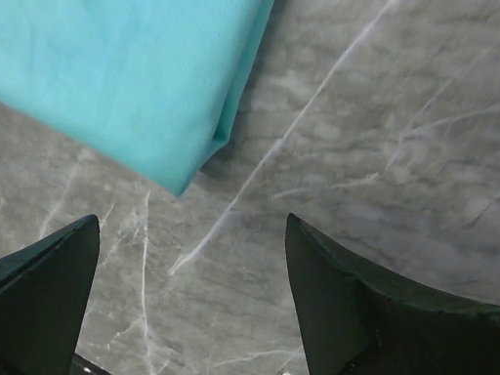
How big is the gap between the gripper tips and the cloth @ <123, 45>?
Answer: 7.7 cm
